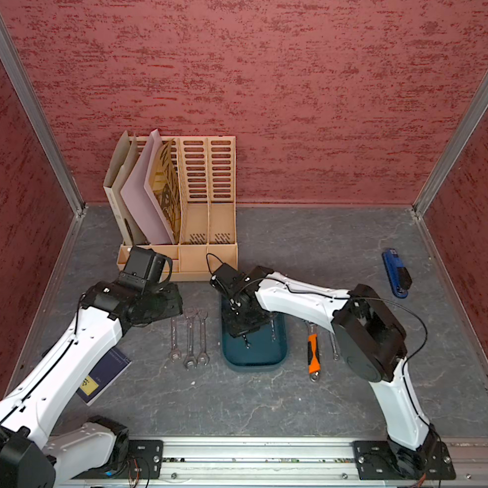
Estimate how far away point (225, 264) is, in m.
0.797
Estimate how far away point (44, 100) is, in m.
0.974
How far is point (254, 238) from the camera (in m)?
1.147
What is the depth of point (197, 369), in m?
0.878
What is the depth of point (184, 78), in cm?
91.7
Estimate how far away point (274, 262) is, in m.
1.088
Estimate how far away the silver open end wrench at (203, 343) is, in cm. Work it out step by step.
Real size: about 11.2 cm
Endpoints: (203, 321), (203, 365)
Size in pixels = 365 - 321 = 44 px
Focal length: about 360 px
Distance from the camera = focal length * real size / size in pixels = 360 * 11.2 / 44 = 91.6 cm
